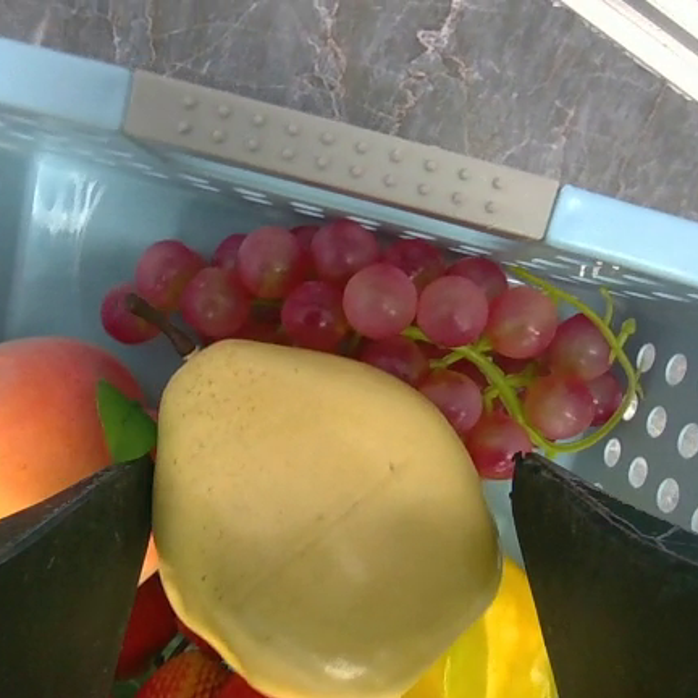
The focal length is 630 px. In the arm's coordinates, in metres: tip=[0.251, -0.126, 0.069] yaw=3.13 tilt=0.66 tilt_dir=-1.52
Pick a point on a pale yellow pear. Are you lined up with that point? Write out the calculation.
Pale yellow pear: at (314, 519)
Spot straight below the gripper: (329, 461)
Offset right in the image ≈ -0.001 m
Offset up in the image ≈ 0.000 m
Image right, in the arm's axes = (cos(yaw), sin(yaw)) = (cos(3.13), sin(3.13)) = (-1.000, 0.012)
Image up, in the arm's axes = (-sin(yaw), cos(yaw)) = (-0.012, -1.000)
Move = offset right · image right + offset up · image up = -0.001 · (-1.000, 0.012) + 0.000 · (-0.012, -1.000) = (0.001, 0.000) m
Goal = tip + move = (0.251, -0.126) + (0.001, 0.000) = (0.252, -0.126) m
Length of the move = √(0.001² + 0.000²) = 0.001 m
Lined up (within 0.02 m)? 0.001 < 0.02, so yes
